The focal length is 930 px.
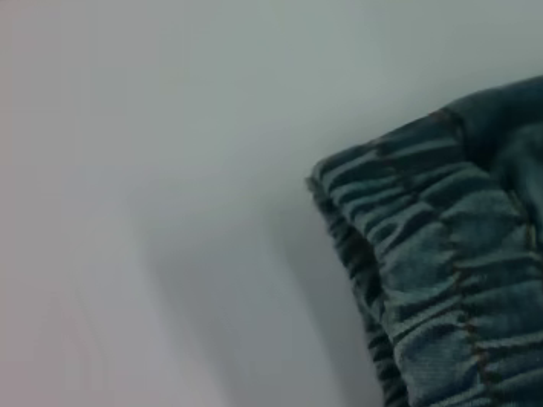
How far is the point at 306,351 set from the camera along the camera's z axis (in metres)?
0.238

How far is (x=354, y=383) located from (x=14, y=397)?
0.082 meters

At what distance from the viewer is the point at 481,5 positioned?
30.2 cm

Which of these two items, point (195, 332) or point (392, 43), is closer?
point (195, 332)

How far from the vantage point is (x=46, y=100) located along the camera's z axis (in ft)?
0.935

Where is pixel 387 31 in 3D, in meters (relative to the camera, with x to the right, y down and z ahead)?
(0.037, -0.056, 0.297)

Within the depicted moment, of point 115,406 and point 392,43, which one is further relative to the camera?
point 392,43

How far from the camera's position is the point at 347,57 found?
0.953 feet

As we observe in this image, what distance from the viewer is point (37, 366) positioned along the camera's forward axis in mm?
239

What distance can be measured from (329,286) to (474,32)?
0.104 m

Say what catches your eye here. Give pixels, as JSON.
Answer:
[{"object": "waist", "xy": [462, 309]}]

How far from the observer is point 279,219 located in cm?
25.9

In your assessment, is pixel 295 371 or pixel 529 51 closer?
pixel 295 371

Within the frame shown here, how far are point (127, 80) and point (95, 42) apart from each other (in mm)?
20

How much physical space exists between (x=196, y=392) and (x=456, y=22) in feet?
0.479

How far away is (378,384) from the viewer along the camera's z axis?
0.764 feet

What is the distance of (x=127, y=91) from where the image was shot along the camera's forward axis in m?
0.286

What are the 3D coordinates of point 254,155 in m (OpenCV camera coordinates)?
(-0.005, -0.014, 0.271)
